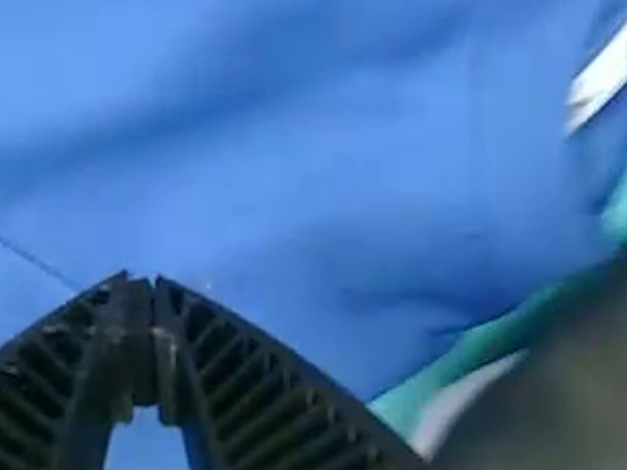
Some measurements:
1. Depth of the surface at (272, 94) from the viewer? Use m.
~0.186 m
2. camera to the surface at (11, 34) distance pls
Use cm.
~17.3 cm
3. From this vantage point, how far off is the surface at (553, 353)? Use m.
~0.165 m
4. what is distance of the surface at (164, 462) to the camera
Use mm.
~218 mm
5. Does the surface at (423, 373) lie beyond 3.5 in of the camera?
Yes
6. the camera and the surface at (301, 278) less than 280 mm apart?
Yes
